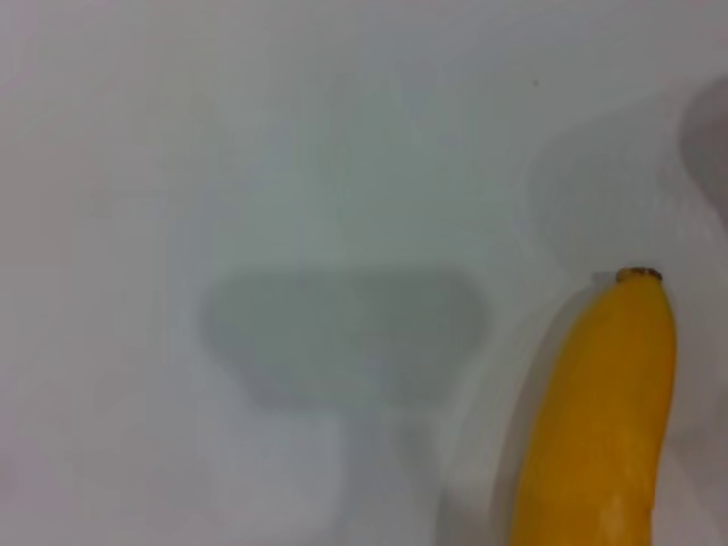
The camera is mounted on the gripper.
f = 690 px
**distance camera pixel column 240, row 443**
23.9cm

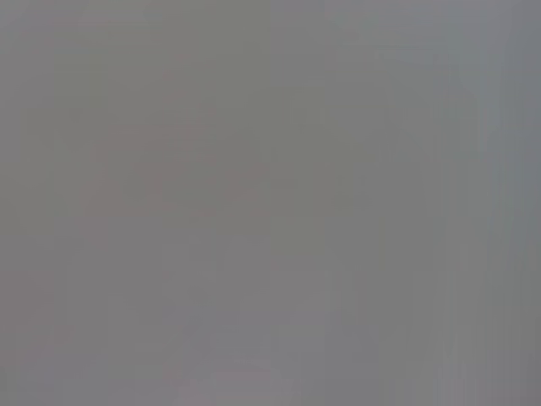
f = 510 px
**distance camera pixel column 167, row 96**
11.8cm

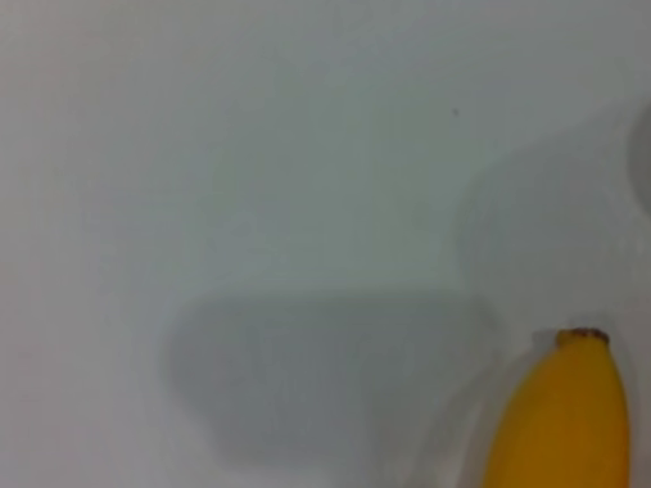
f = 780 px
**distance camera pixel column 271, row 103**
28.7cm

